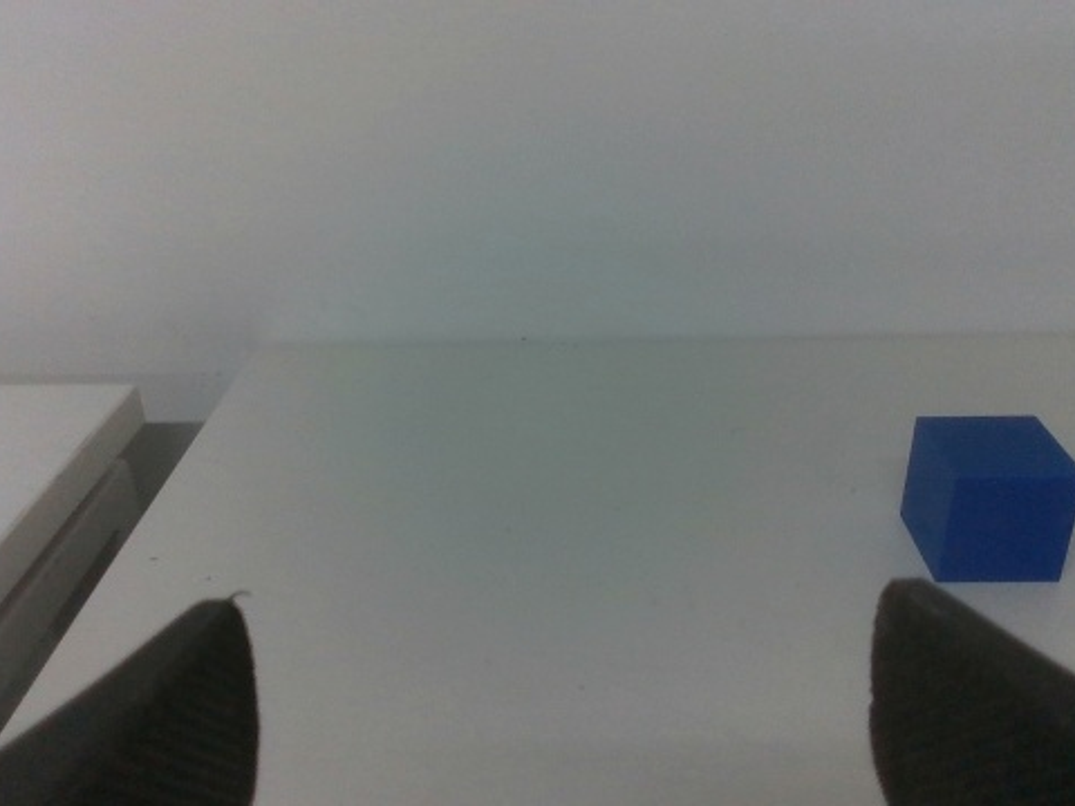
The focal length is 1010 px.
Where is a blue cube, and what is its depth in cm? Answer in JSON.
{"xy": [995, 480], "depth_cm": 38.9}
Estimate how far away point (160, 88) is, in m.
0.58
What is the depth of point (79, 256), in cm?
63.1
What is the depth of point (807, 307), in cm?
63.0
